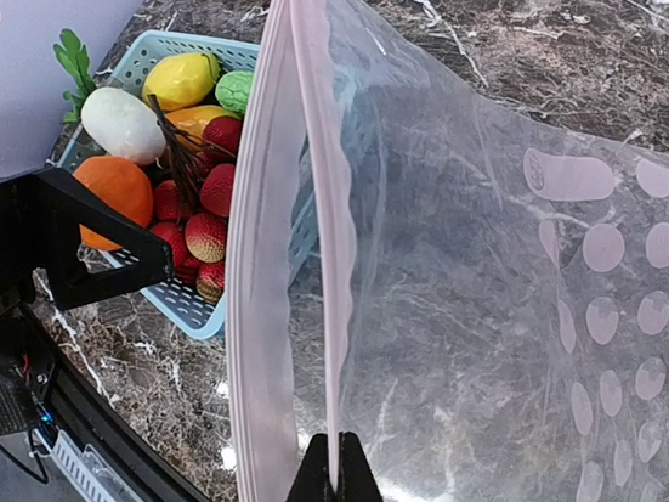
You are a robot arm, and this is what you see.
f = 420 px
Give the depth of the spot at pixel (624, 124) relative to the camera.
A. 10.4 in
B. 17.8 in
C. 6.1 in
A
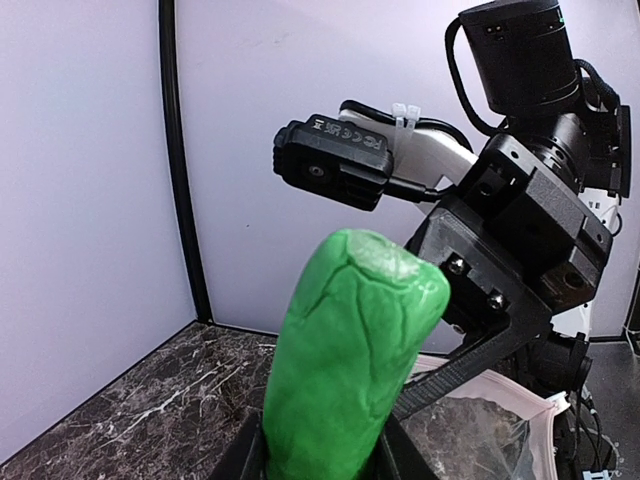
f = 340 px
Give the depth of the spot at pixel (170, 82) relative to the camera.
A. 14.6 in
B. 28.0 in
B
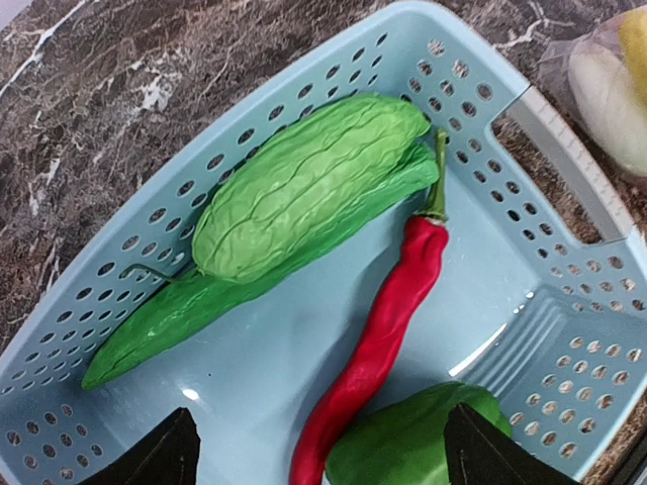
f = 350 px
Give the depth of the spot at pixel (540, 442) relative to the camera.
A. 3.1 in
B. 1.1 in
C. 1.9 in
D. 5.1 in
D
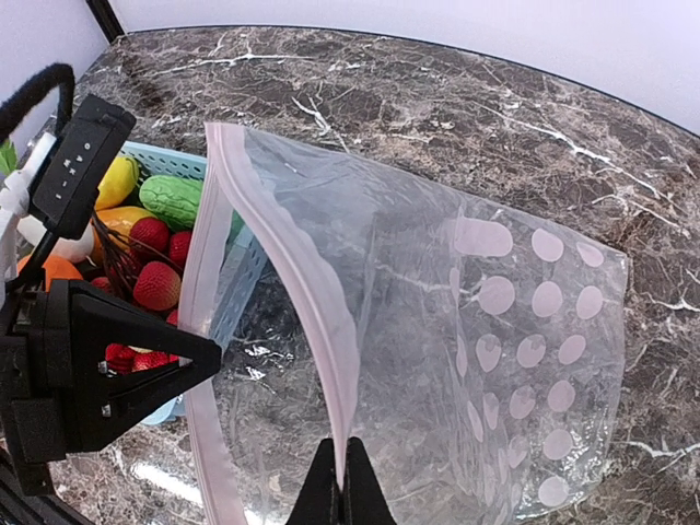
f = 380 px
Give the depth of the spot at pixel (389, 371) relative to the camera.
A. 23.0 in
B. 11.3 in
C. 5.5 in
B
